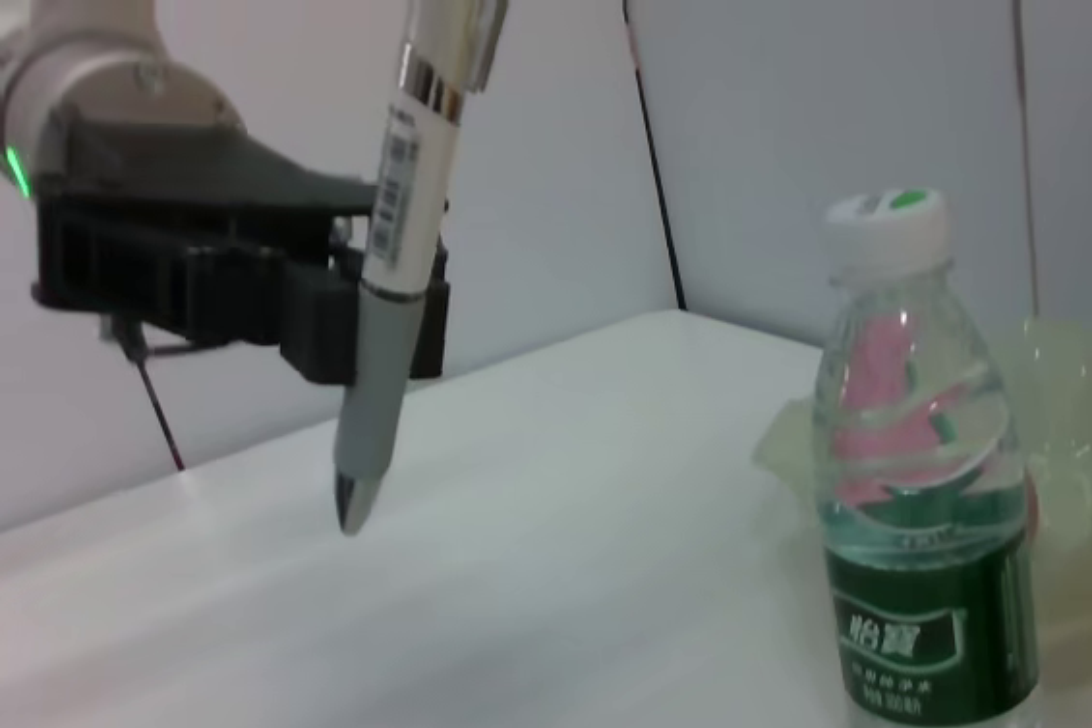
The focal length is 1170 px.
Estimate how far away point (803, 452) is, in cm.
49.7
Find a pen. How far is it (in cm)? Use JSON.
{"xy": [397, 232], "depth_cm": 30.4}
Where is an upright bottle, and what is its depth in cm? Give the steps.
Pixel: (926, 524)
Endpoints: (816, 508), (1028, 478)
Span in the image = sqrt((1028 - 816)^2 + (508 - 478)^2) = 214 px
Actual span: about 6.0 cm
Depth = focal length * actual span / span in the image = 1170 * 6.0 / 214 = 32.8 cm
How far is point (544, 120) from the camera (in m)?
0.863
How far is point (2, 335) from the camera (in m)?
0.744
